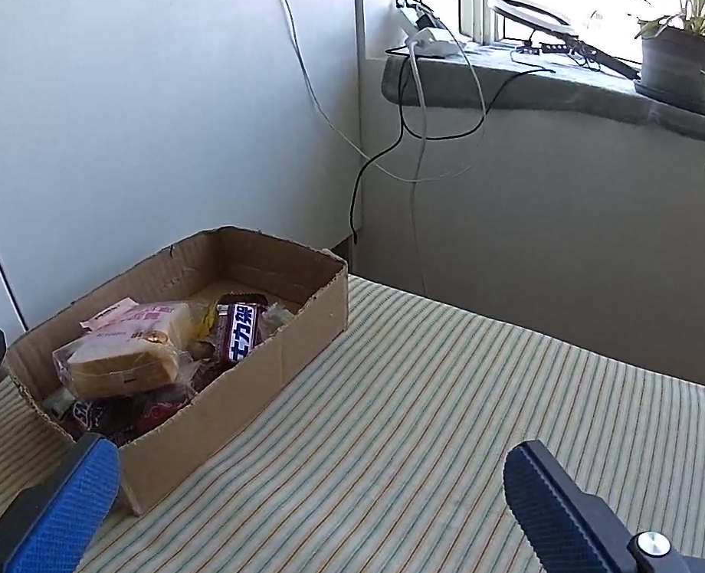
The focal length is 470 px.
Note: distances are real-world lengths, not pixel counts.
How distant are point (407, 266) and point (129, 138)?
0.524m

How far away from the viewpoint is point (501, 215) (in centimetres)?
69.6

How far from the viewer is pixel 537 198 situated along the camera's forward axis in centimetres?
65.8

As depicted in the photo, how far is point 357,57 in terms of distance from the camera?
2.370 feet

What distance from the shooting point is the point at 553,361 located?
0.377m

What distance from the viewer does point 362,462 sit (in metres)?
0.299

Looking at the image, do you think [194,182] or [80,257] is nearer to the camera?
[80,257]

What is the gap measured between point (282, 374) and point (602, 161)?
53.6 centimetres

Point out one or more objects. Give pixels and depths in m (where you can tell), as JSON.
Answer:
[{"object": "striped table", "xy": [420, 513], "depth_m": 0.265}, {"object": "cardboard box", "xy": [297, 329], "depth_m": 0.339}, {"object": "wrapped bread slice", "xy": [129, 352], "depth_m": 0.282}, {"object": "grey windowsill", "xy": [573, 92], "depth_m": 0.572}, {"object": "potted plant", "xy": [677, 54]}]

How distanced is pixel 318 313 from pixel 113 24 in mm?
334

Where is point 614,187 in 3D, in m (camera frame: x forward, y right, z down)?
(0.590, 0.377, -0.143)

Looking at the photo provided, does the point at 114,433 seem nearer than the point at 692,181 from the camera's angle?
Yes

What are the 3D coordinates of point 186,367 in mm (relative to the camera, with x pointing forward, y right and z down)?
(308, -114, 56)

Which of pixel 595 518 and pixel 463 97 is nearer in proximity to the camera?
pixel 595 518

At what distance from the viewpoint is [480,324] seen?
42.3 centimetres

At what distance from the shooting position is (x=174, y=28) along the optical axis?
418mm

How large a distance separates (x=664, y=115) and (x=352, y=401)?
563mm

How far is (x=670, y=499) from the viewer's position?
25.1cm
